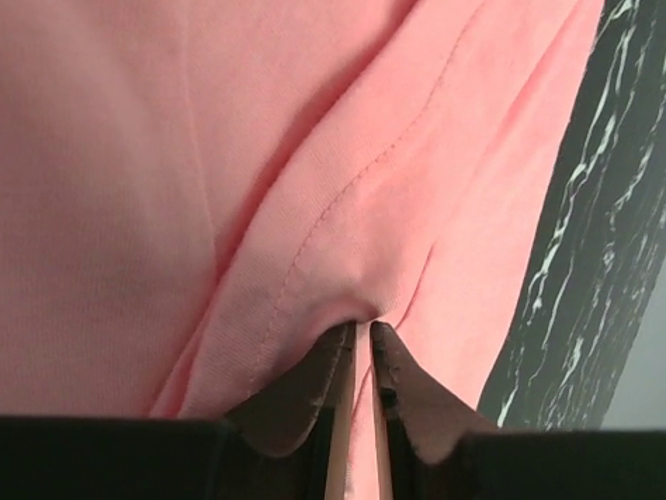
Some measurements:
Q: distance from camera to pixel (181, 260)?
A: 4.4 inches
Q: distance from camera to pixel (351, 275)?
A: 5.3 inches
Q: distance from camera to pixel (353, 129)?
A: 5.0 inches
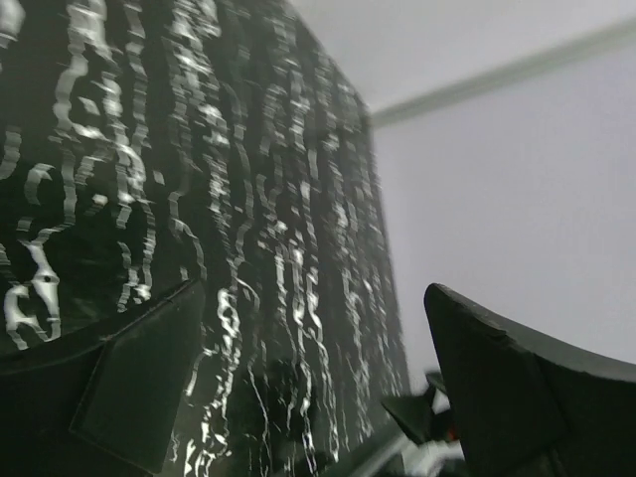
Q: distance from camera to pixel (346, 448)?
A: 20.0 inches
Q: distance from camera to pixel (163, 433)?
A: 4.4 inches
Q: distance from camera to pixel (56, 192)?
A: 9.4 inches
